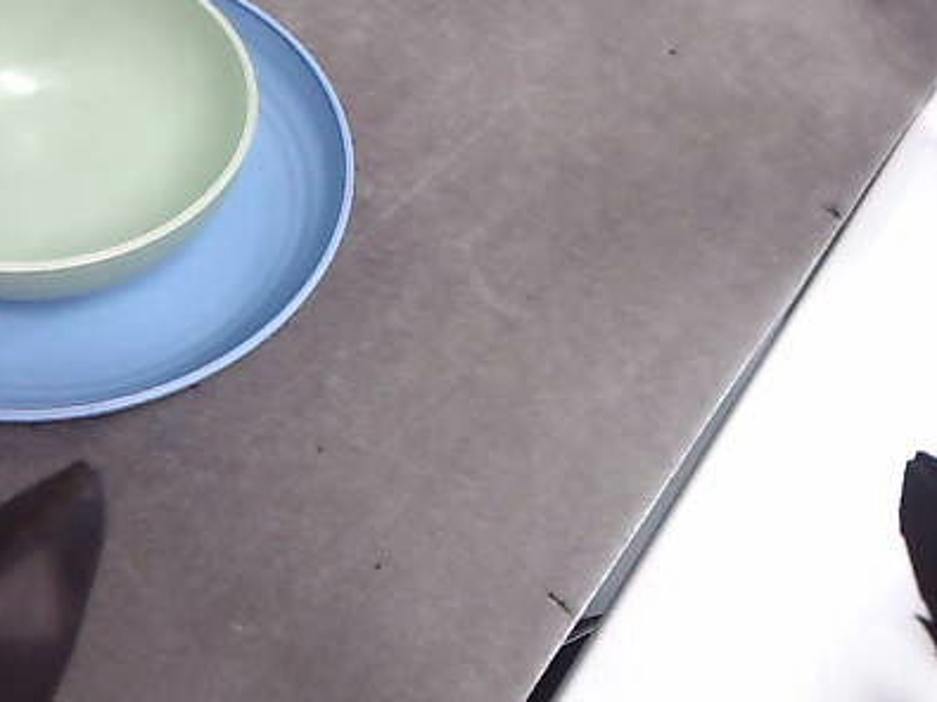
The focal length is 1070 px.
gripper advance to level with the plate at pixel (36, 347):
217 mm.
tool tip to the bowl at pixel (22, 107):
351 mm.
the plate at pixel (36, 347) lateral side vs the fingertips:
Left.
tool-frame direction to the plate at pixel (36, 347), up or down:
Down.
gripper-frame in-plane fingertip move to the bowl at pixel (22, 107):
185 mm left and 30 mm down.
